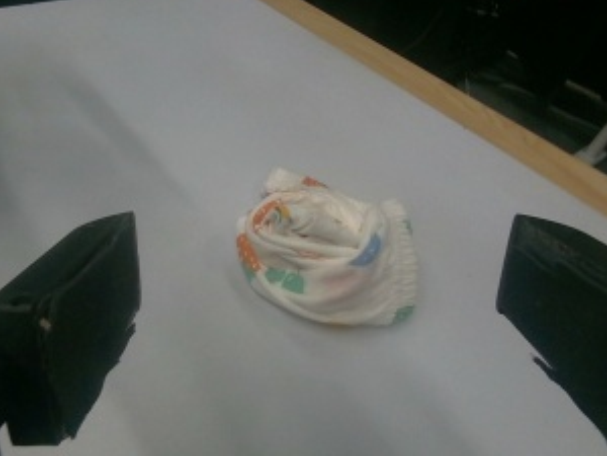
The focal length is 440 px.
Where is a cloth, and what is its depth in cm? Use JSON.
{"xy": [324, 244], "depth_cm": 23.5}
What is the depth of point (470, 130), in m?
0.41
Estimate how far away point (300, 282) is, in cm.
23.5
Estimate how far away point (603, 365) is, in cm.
6.8
